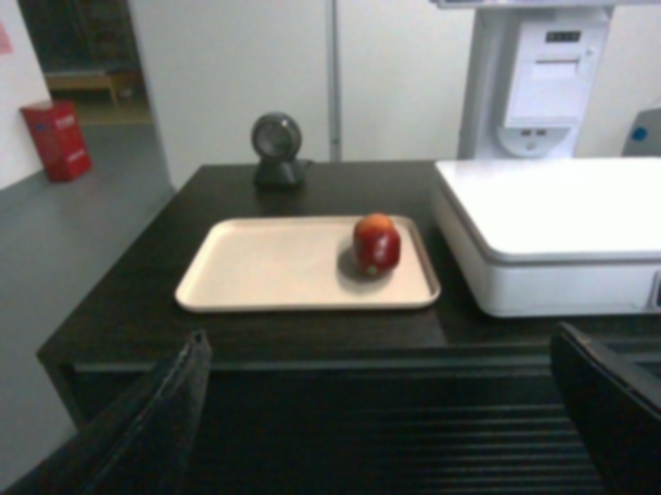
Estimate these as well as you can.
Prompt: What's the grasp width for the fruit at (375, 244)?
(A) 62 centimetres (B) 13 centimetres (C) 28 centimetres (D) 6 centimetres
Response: (D) 6 centimetres

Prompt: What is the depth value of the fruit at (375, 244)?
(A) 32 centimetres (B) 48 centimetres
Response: (B) 48 centimetres

